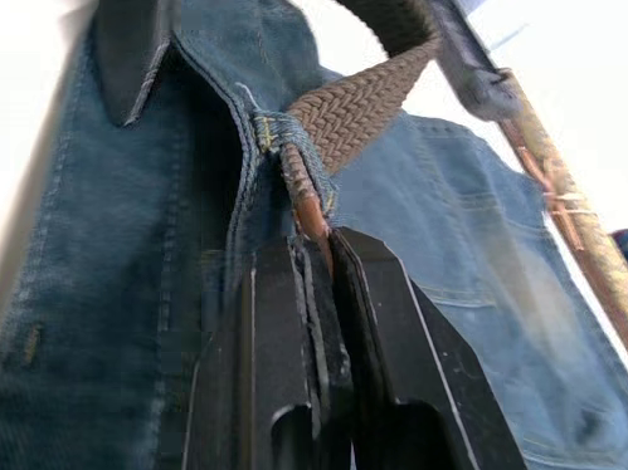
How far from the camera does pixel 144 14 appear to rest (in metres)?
0.17

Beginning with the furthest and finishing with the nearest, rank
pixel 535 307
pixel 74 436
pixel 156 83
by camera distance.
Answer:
pixel 535 307 > pixel 156 83 > pixel 74 436

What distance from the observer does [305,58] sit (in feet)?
0.80

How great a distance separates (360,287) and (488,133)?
1.854 feet

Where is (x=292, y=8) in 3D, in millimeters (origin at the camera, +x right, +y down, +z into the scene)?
(-11, -120, 260)

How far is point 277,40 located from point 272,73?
0.150 feet

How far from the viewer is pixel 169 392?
123mm

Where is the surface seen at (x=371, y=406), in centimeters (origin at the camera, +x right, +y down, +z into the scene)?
(0.7, 2.1, 6.1)

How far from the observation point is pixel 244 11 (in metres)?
0.19

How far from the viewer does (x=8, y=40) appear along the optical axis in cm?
15.7

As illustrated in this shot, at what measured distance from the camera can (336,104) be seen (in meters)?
0.17

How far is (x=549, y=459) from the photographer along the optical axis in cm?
26.9

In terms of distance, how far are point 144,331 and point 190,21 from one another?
0.11 m

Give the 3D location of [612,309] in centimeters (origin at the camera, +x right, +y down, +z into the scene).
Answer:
(32.0, 8.0, 55.7)

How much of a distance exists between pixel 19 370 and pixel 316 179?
81 millimetres

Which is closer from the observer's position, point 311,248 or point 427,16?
point 311,248

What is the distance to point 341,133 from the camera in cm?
17.1

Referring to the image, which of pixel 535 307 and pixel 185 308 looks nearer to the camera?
pixel 185 308

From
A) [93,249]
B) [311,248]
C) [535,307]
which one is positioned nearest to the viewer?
[311,248]

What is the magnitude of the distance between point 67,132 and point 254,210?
67mm

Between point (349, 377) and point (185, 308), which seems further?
point (185, 308)

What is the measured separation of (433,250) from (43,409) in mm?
238

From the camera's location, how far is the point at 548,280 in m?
0.44
